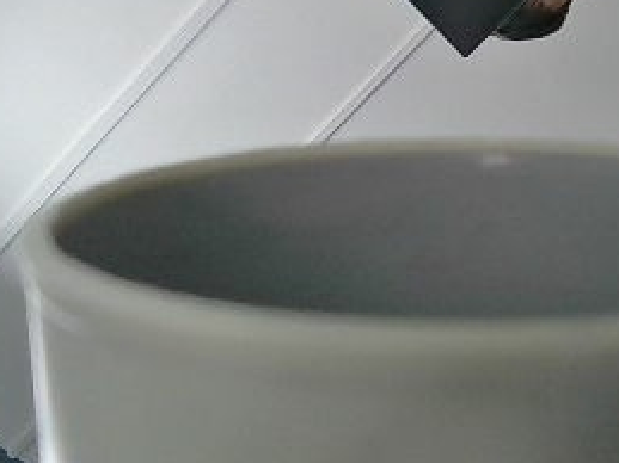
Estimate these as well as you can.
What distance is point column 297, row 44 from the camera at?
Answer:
roughly 268.2 centimetres
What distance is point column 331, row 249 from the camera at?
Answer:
roughly 13.3 centimetres
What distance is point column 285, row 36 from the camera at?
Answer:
roughly 267.2 centimetres
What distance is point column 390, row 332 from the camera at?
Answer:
roughly 7.9 centimetres
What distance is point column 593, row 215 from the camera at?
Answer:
roughly 12.9 centimetres
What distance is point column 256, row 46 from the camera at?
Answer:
roughly 267.9 centimetres
